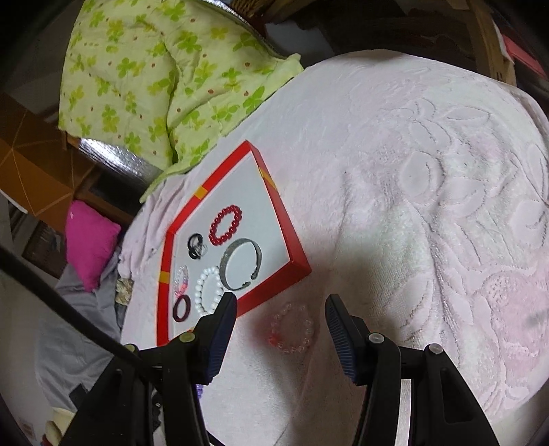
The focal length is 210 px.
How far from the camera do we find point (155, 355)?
0.067 m

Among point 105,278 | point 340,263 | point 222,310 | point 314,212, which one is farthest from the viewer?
point 105,278

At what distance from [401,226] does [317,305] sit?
94 millimetres

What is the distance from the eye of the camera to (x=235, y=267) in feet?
0.809

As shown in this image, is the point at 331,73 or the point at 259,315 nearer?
the point at 259,315

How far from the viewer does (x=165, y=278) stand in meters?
0.353

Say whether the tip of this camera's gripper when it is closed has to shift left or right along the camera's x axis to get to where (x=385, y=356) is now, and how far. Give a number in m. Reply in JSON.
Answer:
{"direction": "right", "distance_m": 0.038}

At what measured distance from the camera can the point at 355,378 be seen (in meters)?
0.064

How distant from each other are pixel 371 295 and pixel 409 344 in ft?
0.155

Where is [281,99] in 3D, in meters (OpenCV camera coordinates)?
(0.007, -0.352, 0.436)

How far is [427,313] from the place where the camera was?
0.109m

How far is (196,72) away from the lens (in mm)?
595

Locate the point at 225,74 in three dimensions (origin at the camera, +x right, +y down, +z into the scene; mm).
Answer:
(-194, -612, 574)

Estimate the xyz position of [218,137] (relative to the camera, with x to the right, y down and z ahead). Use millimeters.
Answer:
(-189, -328, 586)

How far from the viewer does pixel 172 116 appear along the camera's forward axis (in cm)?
67.2

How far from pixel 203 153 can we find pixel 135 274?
51.7 centimetres

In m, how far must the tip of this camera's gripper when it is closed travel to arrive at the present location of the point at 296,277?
0.056

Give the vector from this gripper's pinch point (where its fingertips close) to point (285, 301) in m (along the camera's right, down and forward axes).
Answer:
(0.005, 0.018, 0.058)

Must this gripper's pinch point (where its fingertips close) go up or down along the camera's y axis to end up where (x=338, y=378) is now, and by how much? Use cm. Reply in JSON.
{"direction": "down", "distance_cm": 6.4}

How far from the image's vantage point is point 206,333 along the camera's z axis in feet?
0.273

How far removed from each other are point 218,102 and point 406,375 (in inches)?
33.28

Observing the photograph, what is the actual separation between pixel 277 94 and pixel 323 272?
0.518m

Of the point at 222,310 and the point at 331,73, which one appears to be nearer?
the point at 222,310

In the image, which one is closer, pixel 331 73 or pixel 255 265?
pixel 255 265

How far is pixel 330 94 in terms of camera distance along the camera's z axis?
0.985ft

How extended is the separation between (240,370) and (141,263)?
648 mm

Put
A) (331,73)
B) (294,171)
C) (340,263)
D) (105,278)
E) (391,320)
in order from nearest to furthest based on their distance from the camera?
(391,320), (340,263), (294,171), (331,73), (105,278)
